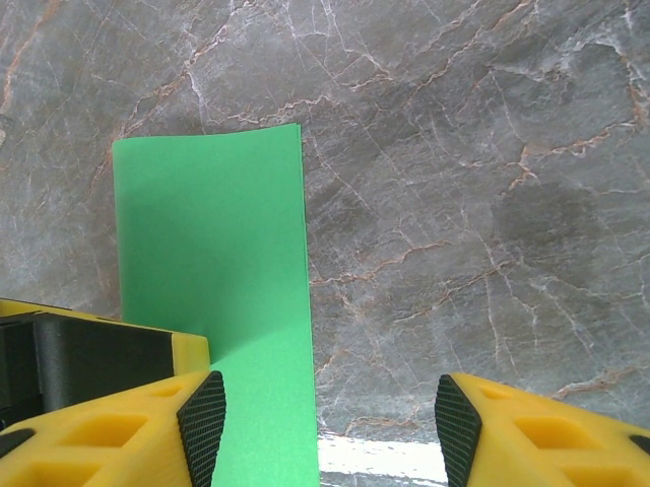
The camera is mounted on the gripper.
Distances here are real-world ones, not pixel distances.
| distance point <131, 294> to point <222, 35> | 5 in. |
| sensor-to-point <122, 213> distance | 8 in. |
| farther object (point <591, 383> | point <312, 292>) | Point <312, 292>. |
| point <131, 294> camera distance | 8 in. |
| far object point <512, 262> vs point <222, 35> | Point <222, 35>. |
